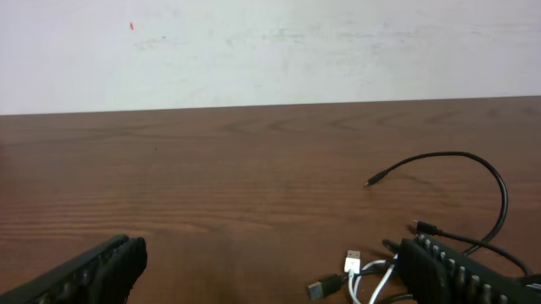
Along the camera's depth axis, how much farther is pixel (6, 169) than pixel (174, 236) in cm? Number only.
=> 11.3
Along the camera's depth axis, how much farther is pixel (350, 138) than pixel (237, 245) in cm? Number only.
=> 18.3
Along the camera's depth axis, how much farther is pixel (11, 127) than pixel (382, 273) in cm? Number only.
=> 27.5
What is the Euclidean distance between pixel (259, 293) and pixel (382, 273) in cm? Number only.
=> 11.8
